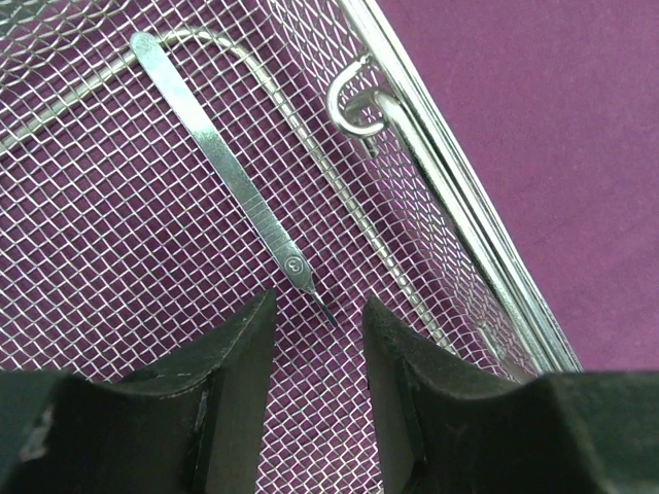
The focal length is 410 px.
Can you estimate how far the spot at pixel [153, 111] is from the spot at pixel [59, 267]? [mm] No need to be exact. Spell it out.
Sixty-seven millimetres.
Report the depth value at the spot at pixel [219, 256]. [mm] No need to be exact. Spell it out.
One hundred fifty-eight millimetres.
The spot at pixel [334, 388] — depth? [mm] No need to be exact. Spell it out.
One hundred seventy-seven millimetres.
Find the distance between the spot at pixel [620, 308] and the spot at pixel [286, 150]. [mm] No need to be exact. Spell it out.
One hundred seventy-eight millimetres.
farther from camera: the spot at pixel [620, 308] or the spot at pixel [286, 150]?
The spot at pixel [620, 308].
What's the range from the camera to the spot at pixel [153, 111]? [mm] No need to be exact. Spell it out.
One hundred forty-five millimetres.
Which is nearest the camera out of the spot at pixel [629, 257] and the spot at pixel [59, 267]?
The spot at pixel [59, 267].
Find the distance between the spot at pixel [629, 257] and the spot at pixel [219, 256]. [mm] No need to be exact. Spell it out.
One hundred ninety-one millimetres.
